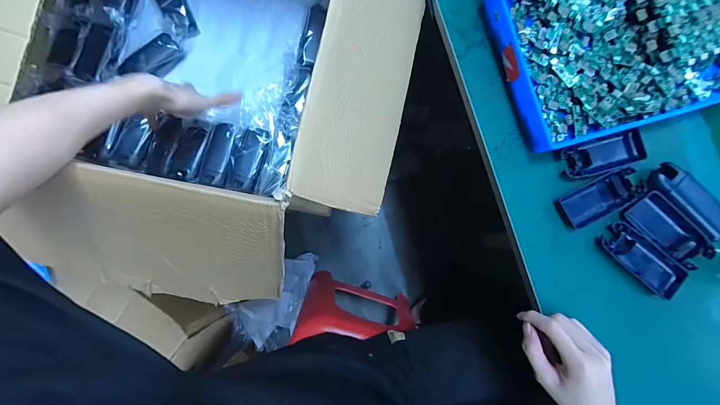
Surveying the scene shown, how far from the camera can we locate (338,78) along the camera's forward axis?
301mm

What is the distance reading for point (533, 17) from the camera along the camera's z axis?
40.0 cm

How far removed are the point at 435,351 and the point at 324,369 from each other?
7.51 inches

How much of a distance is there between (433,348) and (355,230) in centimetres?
66.9

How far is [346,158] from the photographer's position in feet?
1.09

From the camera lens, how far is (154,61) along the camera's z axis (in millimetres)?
514

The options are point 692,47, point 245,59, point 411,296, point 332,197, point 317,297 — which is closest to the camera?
point 332,197

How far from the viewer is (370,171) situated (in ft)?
1.24

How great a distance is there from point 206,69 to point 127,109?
0.25 meters

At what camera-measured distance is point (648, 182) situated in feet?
1.25

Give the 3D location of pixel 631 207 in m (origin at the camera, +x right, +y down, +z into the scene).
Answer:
(0.335, 0.006, 0.382)

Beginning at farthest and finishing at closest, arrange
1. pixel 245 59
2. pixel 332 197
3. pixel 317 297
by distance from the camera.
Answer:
pixel 317 297 → pixel 245 59 → pixel 332 197

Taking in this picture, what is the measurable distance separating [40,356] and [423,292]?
1.00m

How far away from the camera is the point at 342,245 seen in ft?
3.81

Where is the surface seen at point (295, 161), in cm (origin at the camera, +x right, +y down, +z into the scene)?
(-5.6, -3.6, 27.1)

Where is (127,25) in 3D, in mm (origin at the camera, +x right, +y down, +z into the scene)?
(-388, -296, 517)

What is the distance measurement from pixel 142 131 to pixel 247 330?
65.7 cm

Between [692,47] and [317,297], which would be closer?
[692,47]

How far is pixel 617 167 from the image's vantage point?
0.39 metres

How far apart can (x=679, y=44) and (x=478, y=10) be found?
0.24 metres

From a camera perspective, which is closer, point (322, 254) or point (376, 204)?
point (376, 204)

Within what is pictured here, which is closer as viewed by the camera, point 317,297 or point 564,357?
point 564,357

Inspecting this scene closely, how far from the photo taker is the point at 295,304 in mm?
1008
